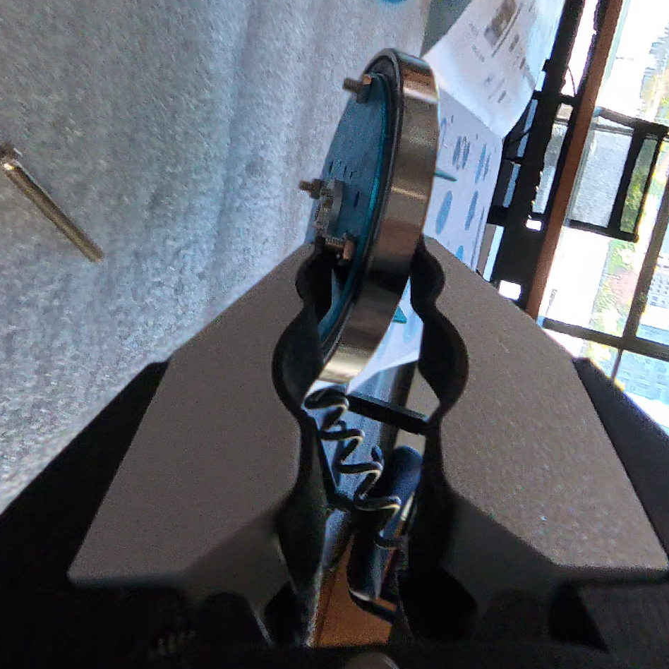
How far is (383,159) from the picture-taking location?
0.12 meters

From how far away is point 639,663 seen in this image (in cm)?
5.5

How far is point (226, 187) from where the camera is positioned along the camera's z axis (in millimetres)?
187

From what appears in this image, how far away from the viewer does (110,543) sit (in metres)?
0.07

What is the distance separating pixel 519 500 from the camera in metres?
0.07

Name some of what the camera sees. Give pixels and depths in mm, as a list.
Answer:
- printed sheet [501, 36]: 370 mm
- long screw [46, 205]: 127 mm
- round silver disc [402, 190]: 119 mm

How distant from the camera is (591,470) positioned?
74mm

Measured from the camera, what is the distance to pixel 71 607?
0.07 m

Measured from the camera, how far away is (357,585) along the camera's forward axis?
188.1 centimetres
